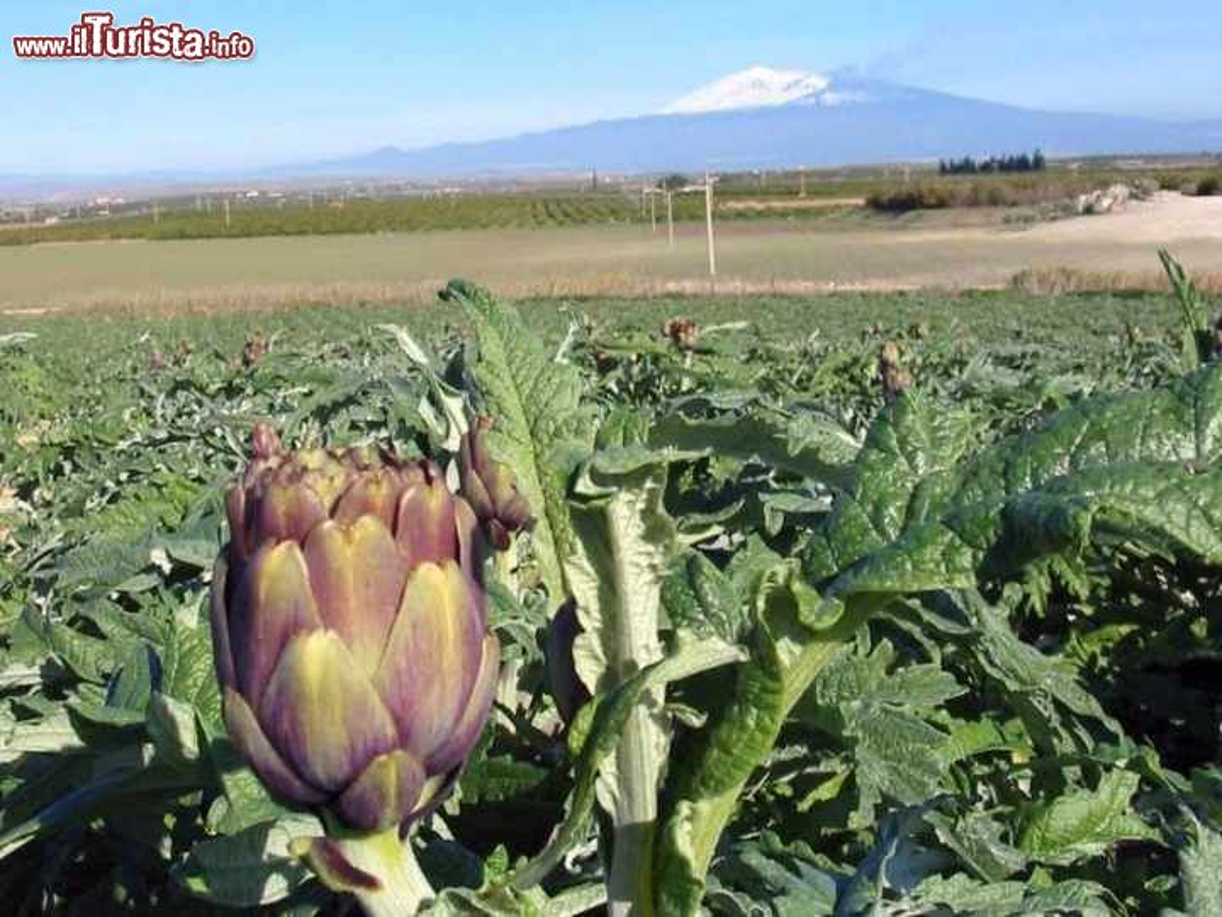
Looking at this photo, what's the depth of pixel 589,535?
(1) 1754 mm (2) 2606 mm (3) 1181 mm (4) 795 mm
4
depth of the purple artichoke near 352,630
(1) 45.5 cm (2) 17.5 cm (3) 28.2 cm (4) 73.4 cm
4
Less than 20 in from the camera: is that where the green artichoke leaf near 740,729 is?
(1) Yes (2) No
2
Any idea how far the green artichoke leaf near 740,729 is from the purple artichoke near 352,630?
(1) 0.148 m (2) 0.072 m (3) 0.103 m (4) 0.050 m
1
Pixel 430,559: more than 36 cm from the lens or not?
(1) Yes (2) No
1
